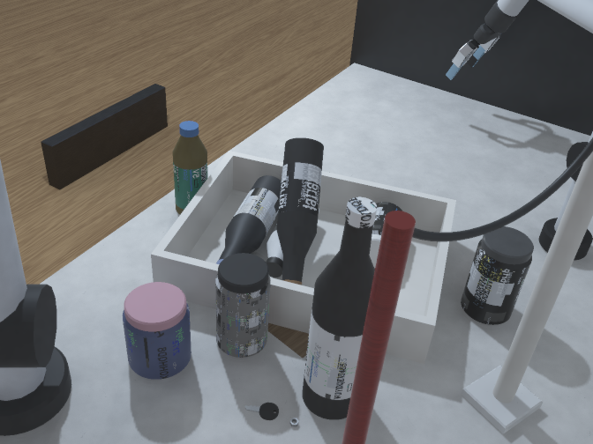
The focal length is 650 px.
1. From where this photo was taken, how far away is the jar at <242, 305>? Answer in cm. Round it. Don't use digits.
eighty centimetres
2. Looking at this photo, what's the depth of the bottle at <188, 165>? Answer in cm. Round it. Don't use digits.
one hundred four centimetres
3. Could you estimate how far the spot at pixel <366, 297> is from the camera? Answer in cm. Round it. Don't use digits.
sixty-nine centimetres
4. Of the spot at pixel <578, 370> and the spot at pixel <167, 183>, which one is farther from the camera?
the spot at pixel <167, 183>
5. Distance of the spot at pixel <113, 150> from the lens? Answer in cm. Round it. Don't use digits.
two hundred eighty-one centimetres
